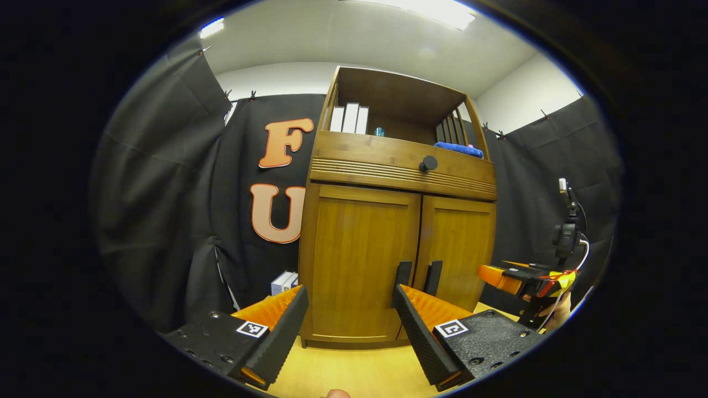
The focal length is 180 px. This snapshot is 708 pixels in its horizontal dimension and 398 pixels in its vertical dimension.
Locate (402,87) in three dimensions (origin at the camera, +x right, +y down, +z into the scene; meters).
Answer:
(0.224, -0.588, 0.618)

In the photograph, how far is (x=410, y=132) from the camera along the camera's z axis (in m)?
0.86

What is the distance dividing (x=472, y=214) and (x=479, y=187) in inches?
3.82

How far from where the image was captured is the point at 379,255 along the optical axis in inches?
15.65

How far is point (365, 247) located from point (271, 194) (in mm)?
614

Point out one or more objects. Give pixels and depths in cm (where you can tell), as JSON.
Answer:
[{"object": "blue cloth", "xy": [458, 148], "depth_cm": 48.2}, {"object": "round dark knob", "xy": [428, 163], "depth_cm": 39.4}, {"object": "shoe cabinet", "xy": [398, 221], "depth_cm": 41.1}, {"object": "pale wooden table", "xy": [354, 370]}]

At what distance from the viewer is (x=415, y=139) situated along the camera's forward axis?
85.9 cm

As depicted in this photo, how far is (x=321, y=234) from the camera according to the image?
39.1cm

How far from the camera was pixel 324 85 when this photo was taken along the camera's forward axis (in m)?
1.05

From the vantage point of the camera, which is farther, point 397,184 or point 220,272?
point 220,272

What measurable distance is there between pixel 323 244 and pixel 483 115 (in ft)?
8.35

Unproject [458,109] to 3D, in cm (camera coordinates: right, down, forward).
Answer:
(52.4, -52.2, 64.9)

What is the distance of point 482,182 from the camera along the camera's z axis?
1.416 ft

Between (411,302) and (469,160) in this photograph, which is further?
(469,160)

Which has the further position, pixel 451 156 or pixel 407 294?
pixel 451 156

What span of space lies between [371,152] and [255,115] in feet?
2.96

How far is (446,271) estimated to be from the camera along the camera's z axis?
406 mm

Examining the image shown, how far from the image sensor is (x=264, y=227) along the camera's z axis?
2.640 feet
